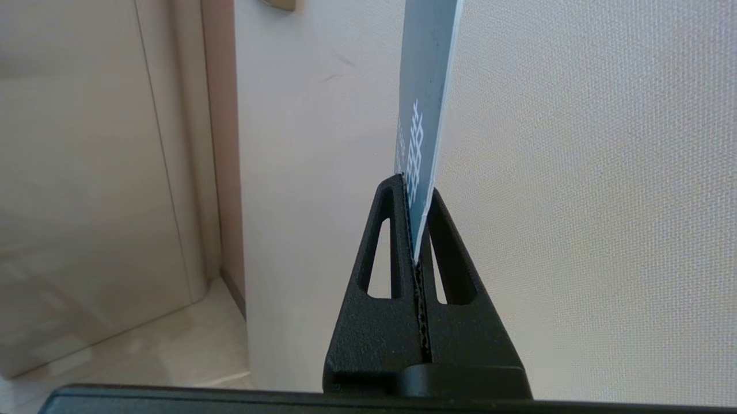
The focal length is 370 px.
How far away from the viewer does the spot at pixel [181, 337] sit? About 89.1cm
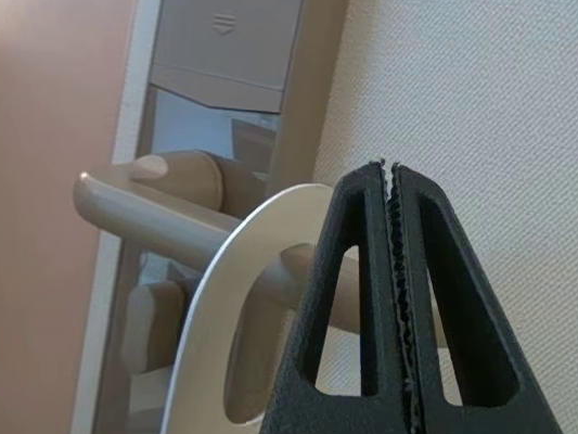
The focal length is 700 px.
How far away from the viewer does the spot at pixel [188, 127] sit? About 28.2cm
